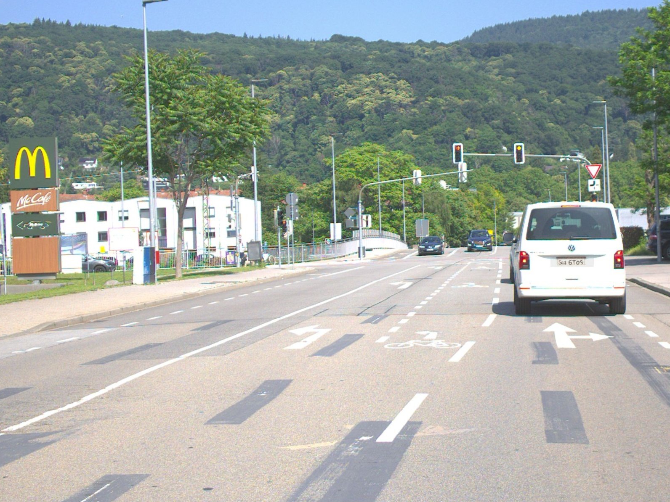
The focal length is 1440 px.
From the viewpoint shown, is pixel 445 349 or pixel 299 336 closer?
pixel 445 349

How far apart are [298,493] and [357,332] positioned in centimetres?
1220

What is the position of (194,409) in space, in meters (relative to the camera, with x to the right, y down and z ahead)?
(-1.20, 1.34, 12.33)

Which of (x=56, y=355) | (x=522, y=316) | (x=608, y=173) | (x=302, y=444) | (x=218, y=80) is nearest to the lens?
(x=302, y=444)

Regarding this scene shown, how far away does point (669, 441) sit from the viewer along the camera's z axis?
1012 cm

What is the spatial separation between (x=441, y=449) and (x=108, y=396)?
510cm

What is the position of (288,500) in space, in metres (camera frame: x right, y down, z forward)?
(-0.26, 1.39, 8.09)

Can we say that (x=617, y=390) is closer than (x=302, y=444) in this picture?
No

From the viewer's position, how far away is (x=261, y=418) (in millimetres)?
11431

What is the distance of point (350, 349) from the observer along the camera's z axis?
1781 centimetres

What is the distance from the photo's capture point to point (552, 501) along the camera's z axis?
7.91 meters

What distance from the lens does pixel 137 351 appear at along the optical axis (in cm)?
1897

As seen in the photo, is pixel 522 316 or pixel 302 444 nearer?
pixel 302 444

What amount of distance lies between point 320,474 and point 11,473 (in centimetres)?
199

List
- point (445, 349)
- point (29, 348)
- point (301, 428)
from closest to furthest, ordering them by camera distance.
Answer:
point (301, 428) → point (445, 349) → point (29, 348)

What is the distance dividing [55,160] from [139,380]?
30.5 metres

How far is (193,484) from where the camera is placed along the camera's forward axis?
8589 millimetres

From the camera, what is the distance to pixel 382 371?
49.5ft

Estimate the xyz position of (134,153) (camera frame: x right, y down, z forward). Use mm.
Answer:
(-7564, -3647, 54560)

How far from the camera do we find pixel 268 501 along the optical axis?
794cm

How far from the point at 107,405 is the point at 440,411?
10.3ft

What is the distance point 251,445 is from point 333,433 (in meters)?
0.69

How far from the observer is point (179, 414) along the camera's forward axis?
1188 cm
